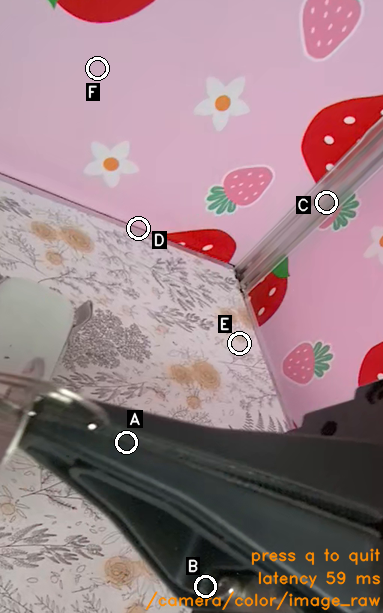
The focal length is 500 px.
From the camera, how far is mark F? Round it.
65cm.
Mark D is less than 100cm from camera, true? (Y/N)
Y.
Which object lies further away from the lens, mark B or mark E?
Mark E.
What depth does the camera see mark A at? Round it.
10cm.
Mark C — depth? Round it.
81cm.
